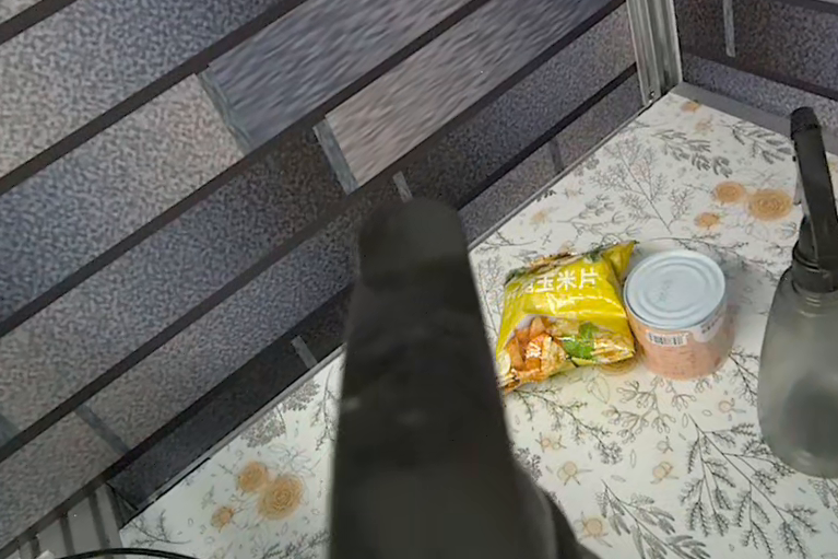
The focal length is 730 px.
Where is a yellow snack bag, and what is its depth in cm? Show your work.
Location: (564, 306)
Opposite edges: (552, 255), (580, 365)
Apparent size = √((580 − 552)² + (365 − 255)²) = 114 px
True size ≈ 9.5 cm
Depth = focal length × true size ÷ apparent size = 730 × 9.5 ÷ 114 = 60.8 cm
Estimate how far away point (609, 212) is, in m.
0.726
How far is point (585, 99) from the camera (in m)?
0.853
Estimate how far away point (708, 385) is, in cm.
56.3
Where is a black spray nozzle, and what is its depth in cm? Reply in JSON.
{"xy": [818, 270], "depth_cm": 40.7}
